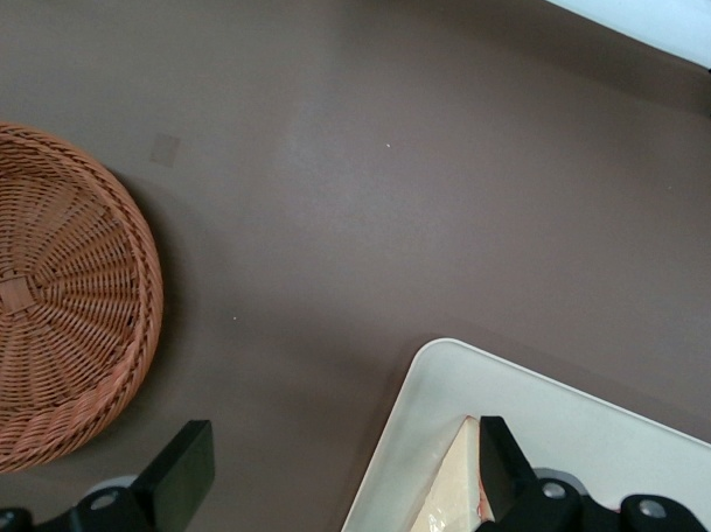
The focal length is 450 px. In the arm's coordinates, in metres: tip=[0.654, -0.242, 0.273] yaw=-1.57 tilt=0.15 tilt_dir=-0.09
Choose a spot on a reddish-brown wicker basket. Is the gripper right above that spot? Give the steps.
Reddish-brown wicker basket: pixel (82, 289)
Going straight down, the gripper lands at: (359, 308)
Gap right in the picture ≈ -0.257 m
Gap up in the picture ≈ 0.023 m
Picture right, in the arm's axes = (cos(yaw), sin(yaw)) = (cos(-1.57), sin(-1.57)) = (0.001, -1.000)
Picture up, in the arm's axes = (-sin(yaw), cos(yaw)) = (1.000, 0.001)
Move = gap right * picture right + gap up * picture up = -0.257 * (0.001, -1.000) + 0.023 * (1.000, 0.001) = (0.023, 0.257) m
Goal = tip + move = (0.654, -0.242) + (0.023, 0.257) = (0.677, 0.015) m
Distance to move = sqrt(0.023^2 + 0.257^2) = 0.258 m
Lined up (within 0.02 m)? 0.258 >= 0.02, so no
